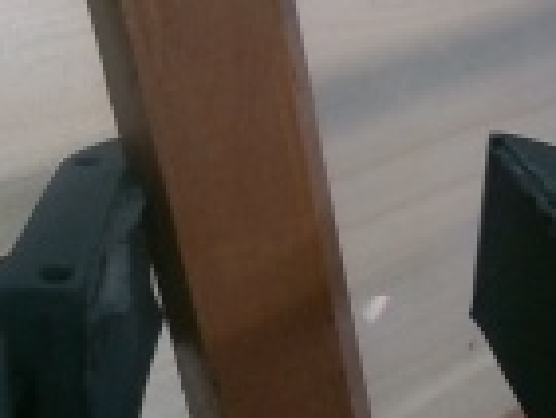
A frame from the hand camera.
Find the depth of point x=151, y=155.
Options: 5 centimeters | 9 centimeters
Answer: 9 centimeters
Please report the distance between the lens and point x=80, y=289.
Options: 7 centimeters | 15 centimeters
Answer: 7 centimeters
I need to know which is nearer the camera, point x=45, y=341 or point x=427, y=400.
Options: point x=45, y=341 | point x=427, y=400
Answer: point x=45, y=341
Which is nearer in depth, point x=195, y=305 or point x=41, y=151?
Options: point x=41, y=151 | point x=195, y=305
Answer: point x=195, y=305
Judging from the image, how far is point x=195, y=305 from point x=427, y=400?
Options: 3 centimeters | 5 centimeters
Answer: 5 centimeters
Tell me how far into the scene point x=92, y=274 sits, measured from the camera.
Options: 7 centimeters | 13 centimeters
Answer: 7 centimeters
